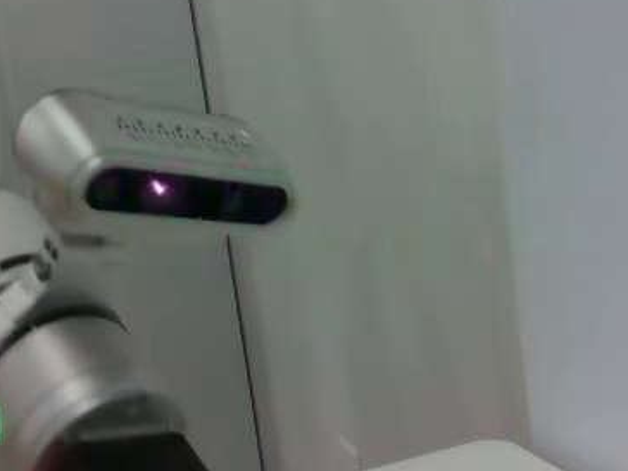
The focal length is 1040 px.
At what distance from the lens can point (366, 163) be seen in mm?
1288

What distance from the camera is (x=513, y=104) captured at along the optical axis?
2.716ft

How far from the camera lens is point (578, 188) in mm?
762

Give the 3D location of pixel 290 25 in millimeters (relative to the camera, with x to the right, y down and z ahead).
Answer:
(-32, -289, 1422)

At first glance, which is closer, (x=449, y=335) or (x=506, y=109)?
(x=506, y=109)

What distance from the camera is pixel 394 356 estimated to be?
132.8 centimetres

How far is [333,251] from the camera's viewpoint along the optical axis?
4.756 feet

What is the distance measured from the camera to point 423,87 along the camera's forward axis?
3.627ft

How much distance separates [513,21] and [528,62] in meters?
0.037

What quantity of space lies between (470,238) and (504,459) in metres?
0.288

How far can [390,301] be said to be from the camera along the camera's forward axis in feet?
4.286

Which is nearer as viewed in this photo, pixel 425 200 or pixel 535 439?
pixel 535 439

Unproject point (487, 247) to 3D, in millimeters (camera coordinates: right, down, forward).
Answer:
(176, 12, 1057)

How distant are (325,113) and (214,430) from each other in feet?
3.168

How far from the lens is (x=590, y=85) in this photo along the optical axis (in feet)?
2.387

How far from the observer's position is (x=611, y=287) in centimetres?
74.5

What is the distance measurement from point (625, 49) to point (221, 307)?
4.770 ft

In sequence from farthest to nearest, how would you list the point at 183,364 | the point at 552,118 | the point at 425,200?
the point at 183,364 → the point at 425,200 → the point at 552,118

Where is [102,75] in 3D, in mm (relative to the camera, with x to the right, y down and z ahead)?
(-367, -279, 1812)

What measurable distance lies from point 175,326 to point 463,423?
3.287ft

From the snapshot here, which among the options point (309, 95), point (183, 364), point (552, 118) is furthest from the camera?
point (183, 364)

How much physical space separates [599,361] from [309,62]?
727mm

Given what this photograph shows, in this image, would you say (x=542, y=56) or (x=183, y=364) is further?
(x=183, y=364)
